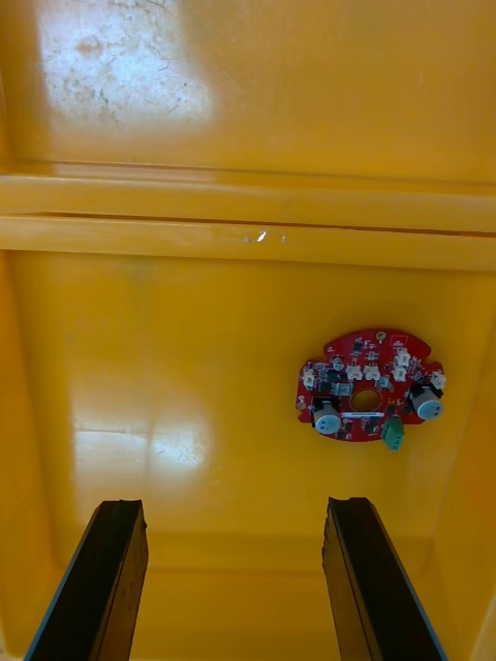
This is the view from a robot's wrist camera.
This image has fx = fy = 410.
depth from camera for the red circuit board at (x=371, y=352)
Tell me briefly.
Maybe 0.247 meters.
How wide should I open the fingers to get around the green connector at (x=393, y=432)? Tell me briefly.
0.013 meters, roughly.
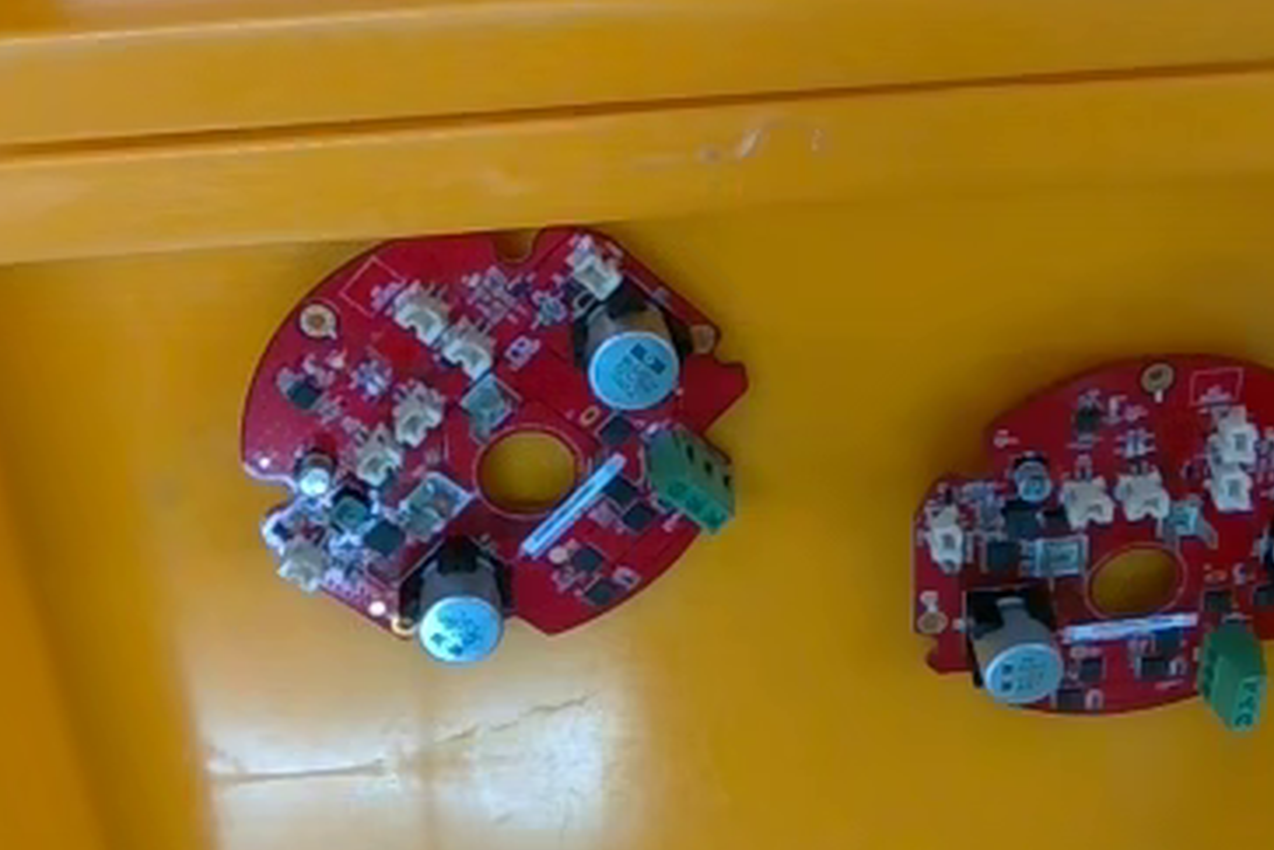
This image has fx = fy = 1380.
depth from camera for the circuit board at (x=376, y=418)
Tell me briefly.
Maybe 0.257 meters.
